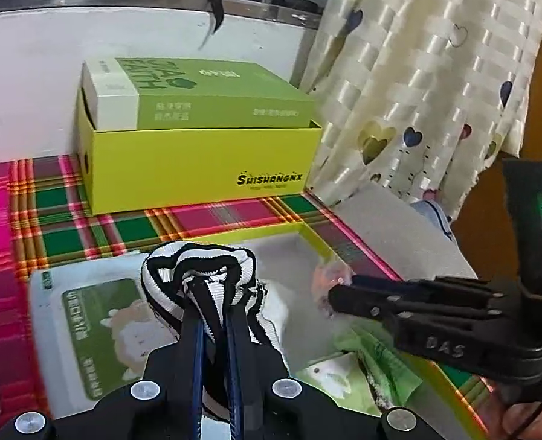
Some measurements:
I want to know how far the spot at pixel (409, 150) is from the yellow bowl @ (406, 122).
I don't see the yellow bowl anywhere in the frame.
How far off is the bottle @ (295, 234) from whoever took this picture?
I can't find the bottle in this picture.
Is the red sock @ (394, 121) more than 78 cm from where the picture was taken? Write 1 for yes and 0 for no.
This image doesn't seem to have a red sock in it.
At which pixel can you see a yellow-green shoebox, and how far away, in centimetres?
(200, 155), 37.6 cm
